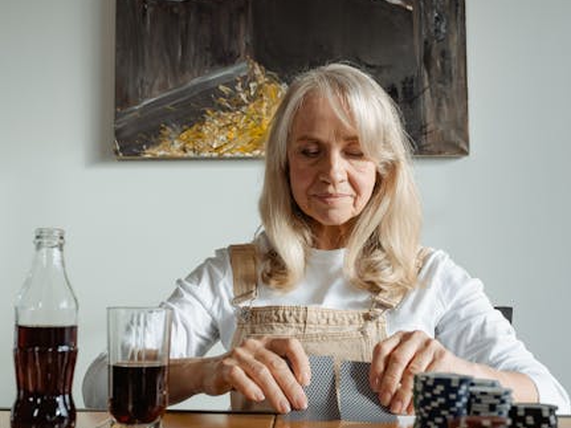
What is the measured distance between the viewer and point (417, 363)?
1.23 m

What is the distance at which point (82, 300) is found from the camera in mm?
2794

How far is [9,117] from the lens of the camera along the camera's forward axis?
2897 millimetres

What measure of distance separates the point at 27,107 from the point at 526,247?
1856 millimetres

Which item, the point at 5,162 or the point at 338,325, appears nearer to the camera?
the point at 338,325

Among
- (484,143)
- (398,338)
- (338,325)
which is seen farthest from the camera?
(484,143)

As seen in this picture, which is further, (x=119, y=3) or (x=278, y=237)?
(x=119, y=3)

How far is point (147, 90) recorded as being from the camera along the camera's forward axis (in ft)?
9.16

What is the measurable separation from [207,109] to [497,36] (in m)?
1.05

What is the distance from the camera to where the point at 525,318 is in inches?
106

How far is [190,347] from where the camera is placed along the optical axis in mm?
1833

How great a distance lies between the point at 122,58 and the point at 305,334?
150 cm

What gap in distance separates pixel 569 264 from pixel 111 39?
1807 millimetres

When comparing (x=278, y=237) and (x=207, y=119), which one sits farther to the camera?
(x=207, y=119)

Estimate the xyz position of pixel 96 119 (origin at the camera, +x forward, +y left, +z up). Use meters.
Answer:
(2.86, 0.68, 0.34)

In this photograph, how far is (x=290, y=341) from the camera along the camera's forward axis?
1.26 m

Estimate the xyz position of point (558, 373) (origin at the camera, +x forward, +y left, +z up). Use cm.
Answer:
(266, -94, -55)

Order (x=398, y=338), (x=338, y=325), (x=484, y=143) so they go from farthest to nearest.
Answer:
(x=484, y=143) → (x=338, y=325) → (x=398, y=338)

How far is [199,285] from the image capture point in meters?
1.89

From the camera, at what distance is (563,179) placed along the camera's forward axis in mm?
2714

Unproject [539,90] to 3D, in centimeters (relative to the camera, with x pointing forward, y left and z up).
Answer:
(274, -89, 43)

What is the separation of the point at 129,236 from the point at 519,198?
1.38 meters

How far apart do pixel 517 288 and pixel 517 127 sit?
56 centimetres
